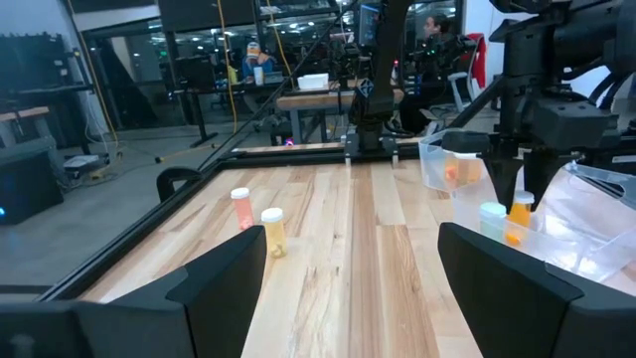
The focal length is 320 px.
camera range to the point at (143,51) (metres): 3.864
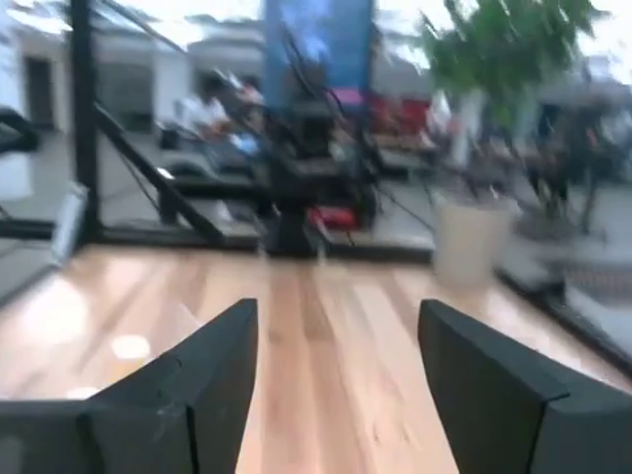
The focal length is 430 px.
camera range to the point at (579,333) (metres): 0.584
